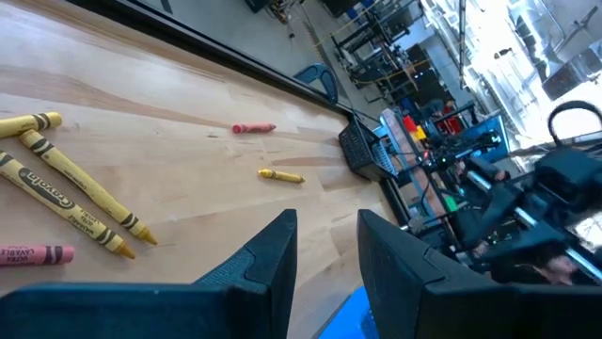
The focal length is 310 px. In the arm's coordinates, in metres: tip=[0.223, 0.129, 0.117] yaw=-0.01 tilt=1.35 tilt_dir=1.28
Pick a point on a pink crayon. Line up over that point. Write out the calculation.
Pink crayon: pixel (17, 255)
Where the gripper would land: (127, 324)
Error right in the image ≈ -0.062 m
Error up in the image ≈ 0.008 m
Image right, in the arm's axes = (cos(yaw), sin(yaw)) = (cos(-0.01), sin(-0.01)) = (1.000, -0.010)
Image up, in the arm's axes = (-sin(yaw), cos(yaw)) = (0.010, 1.000)
Move = error right × image right + error up × image up = -0.062 × (1.000, -0.010) + 0.008 × (0.010, 1.000) = (-0.062, 0.009) m
New position = tip + move = (0.223, 0.129) + (-0.062, 0.009) = (0.161, 0.138) m
Length of the move = √((-0.062)² + 0.009²) = 0.063 m
Lined up to begin with (within 0.02 m)? 0.063 ≥ 0.02, so no
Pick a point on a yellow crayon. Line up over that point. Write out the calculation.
Yellow crayon: pixel (34, 140)
Where the gripper would land: (127, 324)
Error right in the image ≈ -0.092 m
Error up in the image ≈ 0.065 m
Image right, in the arm's axes = (cos(yaw), sin(yaw)) = (cos(-0.01), sin(-0.01)) = (1.000, -0.010)
Image up, in the arm's axes = (-sin(yaw), cos(yaw)) = (0.010, 1.000)
Move = error right × image right + error up × image up = -0.092 × (1.000, -0.010) + 0.065 × (0.010, 1.000) = (-0.091, 0.066) m
New position = tip + move = (0.223, 0.129) + (-0.091, 0.066) = (0.132, 0.195) m
Length of the move = √((-0.091)² + 0.066²) = 0.112 m
Lined up to begin with (within 0.02 m)? 0.112 ≥ 0.02, so no
